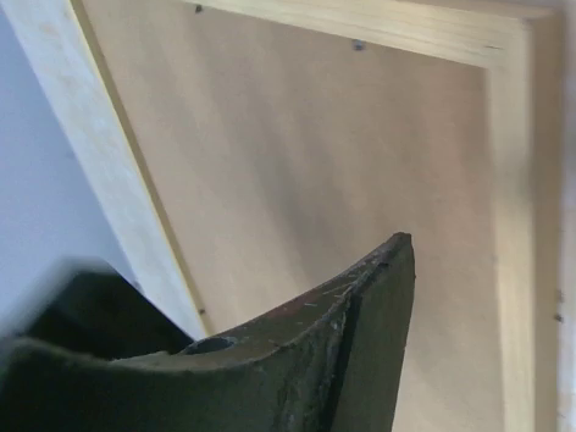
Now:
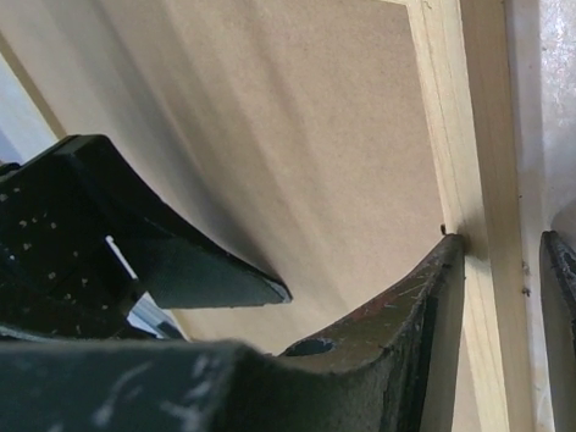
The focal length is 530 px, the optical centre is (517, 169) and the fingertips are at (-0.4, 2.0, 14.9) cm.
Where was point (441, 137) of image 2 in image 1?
[500, 174]
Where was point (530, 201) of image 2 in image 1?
[569, 235]
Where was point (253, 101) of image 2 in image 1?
[334, 141]
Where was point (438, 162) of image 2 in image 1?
[495, 197]
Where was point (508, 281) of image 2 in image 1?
[545, 305]
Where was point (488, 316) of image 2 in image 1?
[526, 338]
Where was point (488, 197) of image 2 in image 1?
[535, 230]
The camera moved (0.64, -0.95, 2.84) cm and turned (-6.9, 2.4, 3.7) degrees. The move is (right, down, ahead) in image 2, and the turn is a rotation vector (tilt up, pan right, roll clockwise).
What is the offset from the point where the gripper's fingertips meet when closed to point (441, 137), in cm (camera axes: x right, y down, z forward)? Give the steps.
Same point in image 1: (500, 174)
Lens distortion: small
With the camera's turn undone = (500, 174) rotated by (6.9, -2.4, -3.7) degrees = (476, 112)
Parallax in x = 476 - 441 = 35 px
Pixels from centre = 476 - 517 = -41 px
Depth = (focal length * move right - pixels from centre * move ahead) / parallax = (530 * 0.64 - (-41) * 2.84) / 35 = (339.2 - (-116.44)) / 35 = 455.64 / 35 = 13.0 cm
Right of the camera = (x - centre x) * depth / focal length = (441 - 517) * 13.0 / 530 = -1.9 cm
Down from the camera = (y - centre y) * depth / focal length = (137 - 169) * 13.0 / 530 = -0.8 cm
Offset = (right, down, depth) - fingertips = (-1.9, -0.8, 13.0) - (-0.4, 2.0, 14.9) = (-1.5, -2.8, -1.9) cm
Between the fingers? no
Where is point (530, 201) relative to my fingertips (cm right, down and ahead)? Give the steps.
Same point in image 1: (569, 235)
Lens distortion: small
With the camera's turn undone = (569, 235) rotated by (6.9, -2.4, -3.7) degrees = (548, 168)
Parallax in y = 168 - 201 = -33 px
Pixels from centre = 168 - 169 = -1 px
Depth = (focal length * move down - pixels from centre * move ahead) / parallax = (530 * (-0.95) - (-1) * 2.84) / (-33) = (-503.5 - (-2.84)) / (-33) = -500.66 / (-33) = 15.2 cm
Right of the camera = (x - centre x) * depth / focal length = (530 - 517) * 15.2 / 530 = 0.4 cm
Down from the camera = (y - centre y) * depth / focal length = (201 - 169) * 15.2 / 530 = 0.9 cm
Offset = (right, down, depth) - fingertips = (0.4, 0.9, 15.2) - (-0.4, 2.0, 14.9) = (0.8, -1.1, 0.3) cm
Between the fingers? maybe
